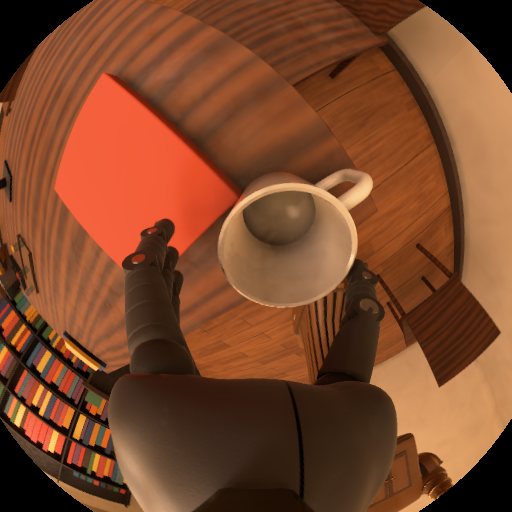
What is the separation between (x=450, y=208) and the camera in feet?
2.611

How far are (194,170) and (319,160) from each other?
0.123 m

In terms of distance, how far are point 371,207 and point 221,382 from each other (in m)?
0.224

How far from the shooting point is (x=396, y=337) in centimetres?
160.8

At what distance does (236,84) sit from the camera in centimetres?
12.2

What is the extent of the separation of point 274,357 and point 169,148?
2002mm

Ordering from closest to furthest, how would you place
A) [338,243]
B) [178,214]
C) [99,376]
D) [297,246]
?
[338,243] < [178,214] < [297,246] < [99,376]

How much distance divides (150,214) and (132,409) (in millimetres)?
188

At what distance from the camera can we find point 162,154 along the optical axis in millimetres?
137

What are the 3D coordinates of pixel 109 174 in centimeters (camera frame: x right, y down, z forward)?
(-16.3, -9.1, 14.3)

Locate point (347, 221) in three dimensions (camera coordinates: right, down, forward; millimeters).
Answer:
(54, -20, 97)

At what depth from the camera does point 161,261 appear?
0.084 metres

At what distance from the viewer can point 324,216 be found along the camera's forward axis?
0.156m

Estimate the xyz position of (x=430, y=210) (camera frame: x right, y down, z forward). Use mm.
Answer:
(1227, -320, 837)

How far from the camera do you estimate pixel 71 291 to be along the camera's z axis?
0.304m

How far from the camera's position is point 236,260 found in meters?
0.139

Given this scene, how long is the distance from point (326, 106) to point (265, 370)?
8.192 ft

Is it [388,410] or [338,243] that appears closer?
[388,410]

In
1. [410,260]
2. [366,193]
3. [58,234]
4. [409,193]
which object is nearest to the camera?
[366,193]

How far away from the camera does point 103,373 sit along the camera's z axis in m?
1.246

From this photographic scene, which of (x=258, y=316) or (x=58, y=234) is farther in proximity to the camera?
(x=258, y=316)

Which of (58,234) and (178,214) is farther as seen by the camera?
(58,234)

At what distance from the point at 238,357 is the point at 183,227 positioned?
1945 mm
